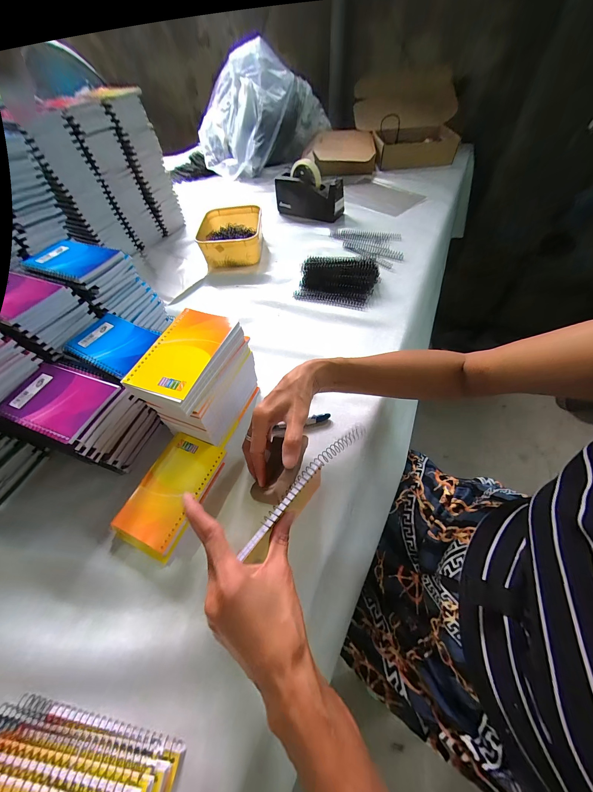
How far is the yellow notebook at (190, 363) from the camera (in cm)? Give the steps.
Opposite edges: (222, 316), (154, 410)
Actual size ≈ 13.9 cm
Apparent size = √((222 - 154)² + (410 - 316)²) = 116 px
Focal length ≈ 260 px
Depth = focal length × actual size / apparent size = 260 × 13.9 / 116 = 31.2 cm
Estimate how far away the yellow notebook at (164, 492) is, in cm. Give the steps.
Opposite edges: (200, 440), (136, 547)
Actual size ≈ 16.1 cm
Apparent size = √((200 - 136)² + (547 - 440)²) = 125 px
Depth = focal length × actual size / apparent size = 260 × 16.1 / 125 = 33.5 cm
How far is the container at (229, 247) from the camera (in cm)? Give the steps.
Opposite edges: (195, 237), (262, 237)
Actual size ≈ 18.0 cm
Apparent size = 262 - 195 = 67 px
Depth = focal length × actual size / apparent size = 260 × 18.0 / 67 = 69.9 cm
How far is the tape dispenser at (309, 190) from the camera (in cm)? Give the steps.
Opposite edges: (275, 190), (343, 190)
Actual size ≈ 20.2 cm
Apparent size = 343 - 275 = 68 px
Depth = focal length × actual size / apparent size = 260 × 20.2 / 68 = 77.2 cm
